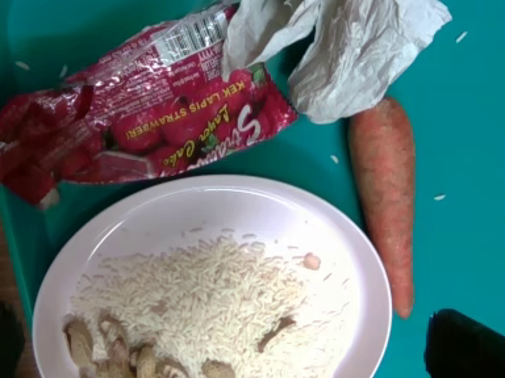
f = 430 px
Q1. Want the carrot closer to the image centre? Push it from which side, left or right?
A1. right

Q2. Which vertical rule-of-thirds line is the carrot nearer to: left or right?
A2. right

